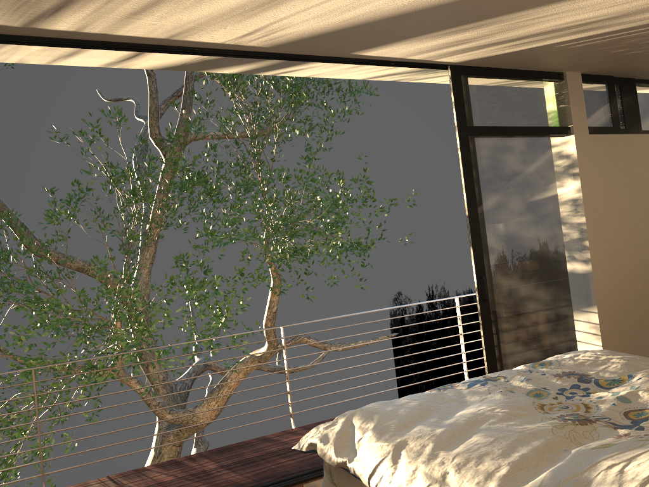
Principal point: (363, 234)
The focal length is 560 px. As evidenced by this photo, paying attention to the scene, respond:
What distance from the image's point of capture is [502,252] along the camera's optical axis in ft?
13.0

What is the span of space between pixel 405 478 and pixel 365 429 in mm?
406

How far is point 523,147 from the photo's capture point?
4.14 meters

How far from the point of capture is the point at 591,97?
4.51 m

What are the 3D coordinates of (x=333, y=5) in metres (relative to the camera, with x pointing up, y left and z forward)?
(1.01, 0.13, 2.46)

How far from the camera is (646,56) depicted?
12.7 feet

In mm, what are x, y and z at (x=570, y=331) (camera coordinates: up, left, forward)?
(-719, -1543, 4190)

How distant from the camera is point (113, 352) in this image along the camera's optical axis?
660 centimetres

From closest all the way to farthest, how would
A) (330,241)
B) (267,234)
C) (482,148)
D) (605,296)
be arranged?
(482,148) → (605,296) → (267,234) → (330,241)

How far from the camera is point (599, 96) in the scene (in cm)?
455

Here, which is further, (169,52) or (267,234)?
(267,234)

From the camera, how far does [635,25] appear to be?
119 inches

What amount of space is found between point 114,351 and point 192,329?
3.49 feet

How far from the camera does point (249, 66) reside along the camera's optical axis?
3743 mm

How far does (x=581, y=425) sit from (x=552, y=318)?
7.88 feet

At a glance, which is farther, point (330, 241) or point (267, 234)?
point (330, 241)

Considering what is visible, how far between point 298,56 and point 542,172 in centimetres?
201

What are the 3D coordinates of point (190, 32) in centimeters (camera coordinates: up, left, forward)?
(101, 87, 280)

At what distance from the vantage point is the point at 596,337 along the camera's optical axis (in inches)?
170

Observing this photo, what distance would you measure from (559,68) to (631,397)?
284 centimetres

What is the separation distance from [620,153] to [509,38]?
190 centimetres

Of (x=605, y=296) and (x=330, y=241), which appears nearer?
(x=605, y=296)

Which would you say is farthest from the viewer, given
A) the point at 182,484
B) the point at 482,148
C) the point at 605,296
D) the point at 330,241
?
the point at 330,241
